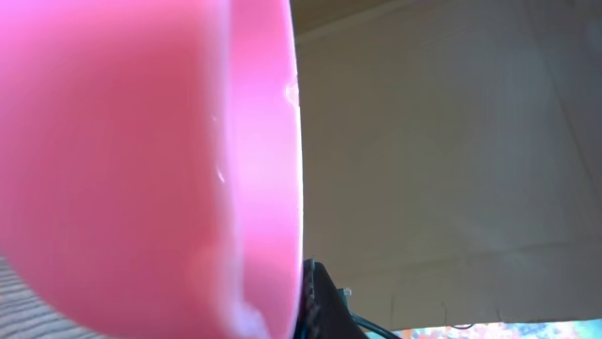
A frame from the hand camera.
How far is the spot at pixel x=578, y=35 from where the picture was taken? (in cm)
60.3 cm
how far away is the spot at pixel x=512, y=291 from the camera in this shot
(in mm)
587 mm
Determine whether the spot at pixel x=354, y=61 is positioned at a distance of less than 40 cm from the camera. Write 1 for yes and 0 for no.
0
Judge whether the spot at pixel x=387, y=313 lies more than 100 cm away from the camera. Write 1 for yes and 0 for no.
0
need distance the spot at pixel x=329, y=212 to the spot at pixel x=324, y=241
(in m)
0.072 m
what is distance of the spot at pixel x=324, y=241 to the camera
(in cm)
74.4 cm
